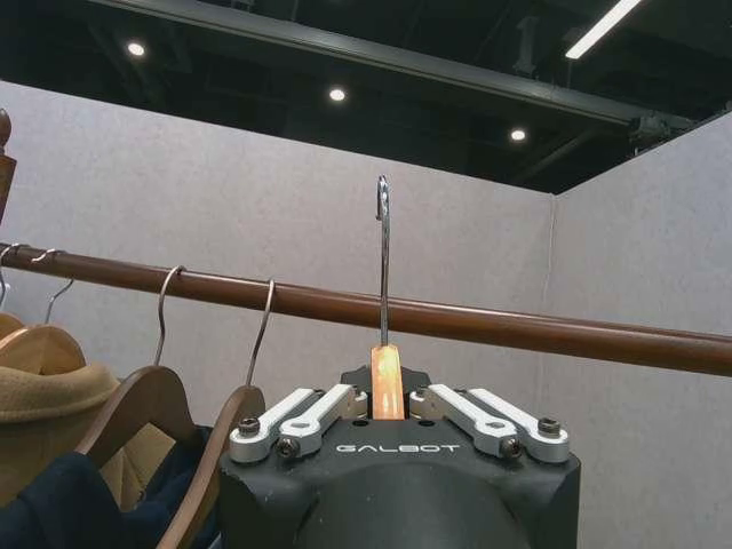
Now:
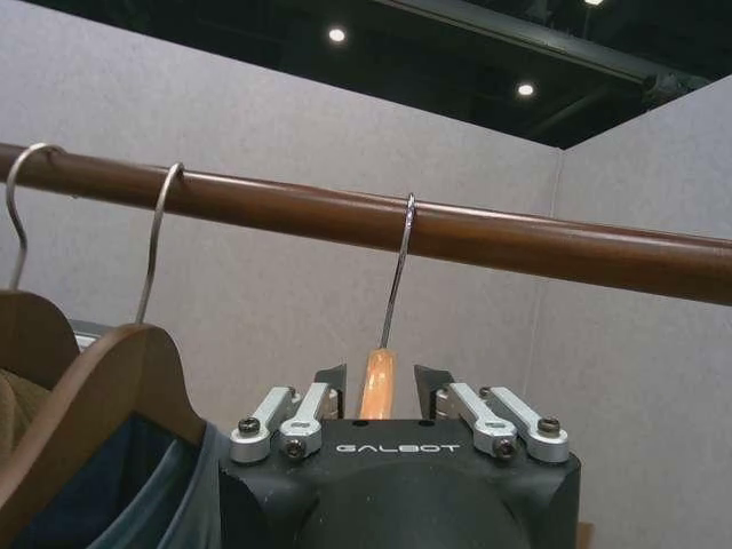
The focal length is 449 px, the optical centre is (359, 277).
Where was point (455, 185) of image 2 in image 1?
[458, 233]
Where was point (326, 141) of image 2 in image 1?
[335, 199]
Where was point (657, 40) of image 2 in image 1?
[637, 85]
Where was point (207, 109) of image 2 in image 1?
[226, 176]
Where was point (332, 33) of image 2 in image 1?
[332, 94]
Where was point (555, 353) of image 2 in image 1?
[565, 389]
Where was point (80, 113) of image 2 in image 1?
[112, 187]
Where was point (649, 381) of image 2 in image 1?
[654, 411]
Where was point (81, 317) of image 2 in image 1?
[112, 374]
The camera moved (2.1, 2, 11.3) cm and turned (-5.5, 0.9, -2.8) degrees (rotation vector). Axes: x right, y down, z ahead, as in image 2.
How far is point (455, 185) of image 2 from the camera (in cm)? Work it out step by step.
Same point in image 1: (458, 233)
Lens distortion: small
With the camera's turn undone = (458, 233) rotated by (5.5, -0.9, 2.8) degrees = (455, 194)
Shift in y = 194 - 185 = 9 px, too small to triangulate
Depth by eye ~ 194.2 cm
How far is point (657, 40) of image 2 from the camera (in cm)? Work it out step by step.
Same point in image 1: (637, 85)
Lens distortion: small
With the camera's turn undone = (637, 85) rotated by (5.5, -0.9, 2.8) degrees = (650, 48)
Shift in y = 48 - 40 = 8 px, too small to triangulate
Depth by eye ~ 392.6 cm
